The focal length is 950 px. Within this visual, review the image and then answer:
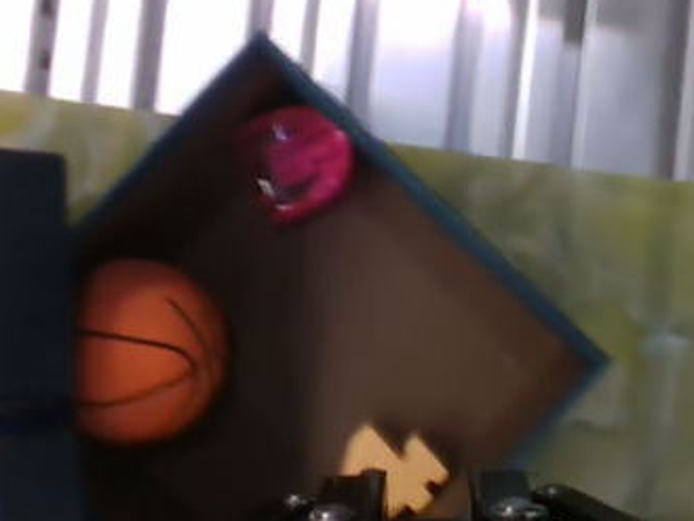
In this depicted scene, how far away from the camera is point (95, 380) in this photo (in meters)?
0.298

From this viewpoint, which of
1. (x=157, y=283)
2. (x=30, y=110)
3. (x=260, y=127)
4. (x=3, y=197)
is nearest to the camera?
(x=3, y=197)

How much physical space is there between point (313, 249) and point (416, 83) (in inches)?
2.92

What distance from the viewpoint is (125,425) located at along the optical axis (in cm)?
30.6

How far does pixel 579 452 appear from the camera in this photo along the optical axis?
0.348 metres

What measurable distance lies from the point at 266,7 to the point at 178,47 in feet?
0.120

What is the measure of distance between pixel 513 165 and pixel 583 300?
0.186 ft

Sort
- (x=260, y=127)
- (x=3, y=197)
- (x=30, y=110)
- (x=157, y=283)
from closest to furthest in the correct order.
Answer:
(x=3, y=197), (x=157, y=283), (x=260, y=127), (x=30, y=110)

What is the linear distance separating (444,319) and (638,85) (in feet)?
0.377

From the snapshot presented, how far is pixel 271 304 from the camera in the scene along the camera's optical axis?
0.357 m

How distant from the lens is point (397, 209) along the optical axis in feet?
1.153

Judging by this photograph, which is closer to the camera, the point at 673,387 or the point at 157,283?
the point at 157,283

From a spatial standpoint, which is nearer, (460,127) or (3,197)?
(3,197)

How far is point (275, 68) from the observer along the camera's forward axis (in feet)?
1.015

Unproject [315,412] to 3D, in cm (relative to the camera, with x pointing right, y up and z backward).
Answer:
(-1.1, -5.6, -35.5)

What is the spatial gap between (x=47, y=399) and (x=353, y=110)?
15.1cm

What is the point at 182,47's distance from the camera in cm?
36.6

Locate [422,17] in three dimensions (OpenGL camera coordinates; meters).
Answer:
(0.029, 0.092, -0.358)

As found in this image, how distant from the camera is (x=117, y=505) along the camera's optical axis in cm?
32.6

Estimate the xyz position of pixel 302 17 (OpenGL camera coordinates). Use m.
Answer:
(-0.017, 0.092, -0.362)

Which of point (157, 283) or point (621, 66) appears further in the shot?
point (621, 66)

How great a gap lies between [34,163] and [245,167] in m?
0.082

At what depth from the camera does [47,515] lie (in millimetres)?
279
